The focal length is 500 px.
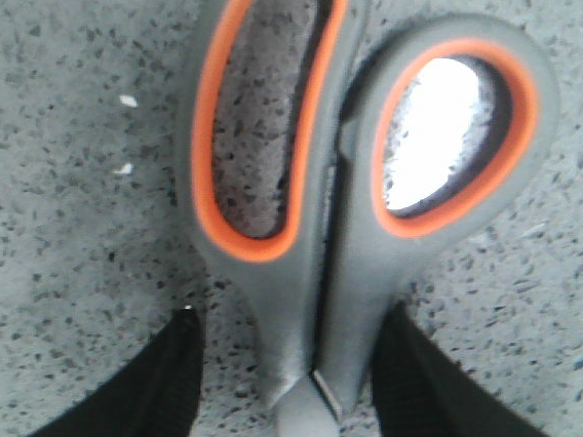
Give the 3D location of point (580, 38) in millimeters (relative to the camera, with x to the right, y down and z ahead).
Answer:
(62, -39, 109)

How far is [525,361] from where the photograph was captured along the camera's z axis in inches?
5.00

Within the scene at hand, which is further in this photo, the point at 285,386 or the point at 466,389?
the point at 285,386

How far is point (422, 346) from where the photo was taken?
98mm

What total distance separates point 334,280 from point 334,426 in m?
0.039

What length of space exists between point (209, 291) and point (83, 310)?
0.033 m

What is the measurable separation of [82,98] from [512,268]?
0.358 feet

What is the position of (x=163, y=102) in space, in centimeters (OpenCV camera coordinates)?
(-3.0, -2.7, 11.8)

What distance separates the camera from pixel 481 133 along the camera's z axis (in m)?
0.114

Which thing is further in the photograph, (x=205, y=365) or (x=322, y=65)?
(x=205, y=365)

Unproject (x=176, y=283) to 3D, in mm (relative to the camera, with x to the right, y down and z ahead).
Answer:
(-29, 16, 129)

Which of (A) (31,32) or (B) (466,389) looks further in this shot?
(A) (31,32)

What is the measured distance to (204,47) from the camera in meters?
0.105

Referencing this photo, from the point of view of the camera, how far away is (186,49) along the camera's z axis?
0.114m

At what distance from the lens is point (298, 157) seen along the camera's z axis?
0.109 m

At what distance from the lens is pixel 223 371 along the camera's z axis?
0.134 m

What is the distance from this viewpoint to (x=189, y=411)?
0.104 meters

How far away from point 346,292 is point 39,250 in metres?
0.077

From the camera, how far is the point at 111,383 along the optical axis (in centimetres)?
8.2

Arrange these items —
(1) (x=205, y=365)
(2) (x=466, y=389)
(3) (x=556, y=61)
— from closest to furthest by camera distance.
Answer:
(2) (x=466, y=389)
(3) (x=556, y=61)
(1) (x=205, y=365)

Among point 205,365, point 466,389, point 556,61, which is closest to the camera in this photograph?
point 466,389

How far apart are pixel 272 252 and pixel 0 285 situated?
0.240 ft
